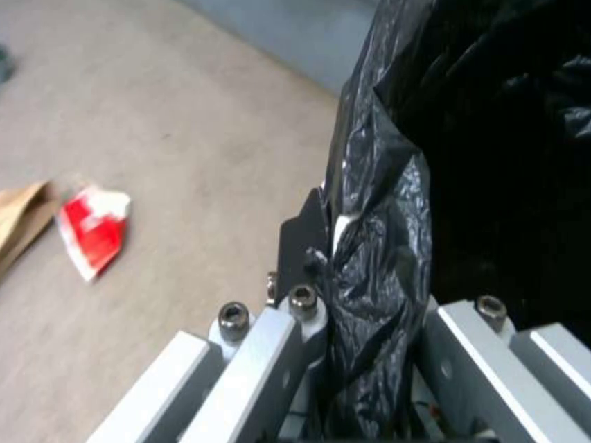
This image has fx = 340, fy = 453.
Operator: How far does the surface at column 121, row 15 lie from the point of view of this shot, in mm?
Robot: 962 millimetres.
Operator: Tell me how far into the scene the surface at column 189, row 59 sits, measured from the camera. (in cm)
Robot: 81.6 centimetres.
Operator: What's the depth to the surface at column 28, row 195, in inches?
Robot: 22.4 inches.
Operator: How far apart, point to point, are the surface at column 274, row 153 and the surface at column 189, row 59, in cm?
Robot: 34.7 centimetres.
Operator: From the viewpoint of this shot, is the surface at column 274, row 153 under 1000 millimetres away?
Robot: Yep.
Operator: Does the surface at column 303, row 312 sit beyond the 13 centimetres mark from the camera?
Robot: Nope.
